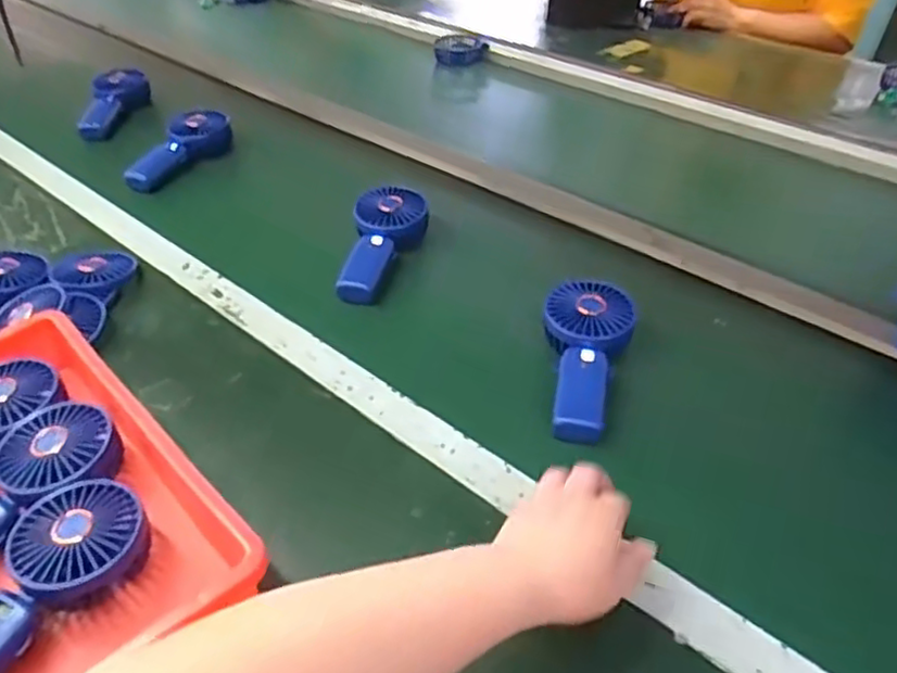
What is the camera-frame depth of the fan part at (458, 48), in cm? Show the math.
Edges: (433, 49), (488, 49)
True size across the line of sight: about 10.6 cm
Size in pixels = 488 - 433 = 55 px
Focal length: about 720 px
Depth = focal length * true size / size in pixels = 720 * 10.6 / 55 = 138.8 cm
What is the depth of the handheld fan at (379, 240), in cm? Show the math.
Edges: (398, 186), (369, 304)
True size across the line of sight: about 13.8 cm
Size in pixels = sqrt((398 - 369)^2 + (304 - 186)^2) = 122 px
Depth = focal length * true size / size in pixels = 720 * 13.8 / 122 = 81.4 cm
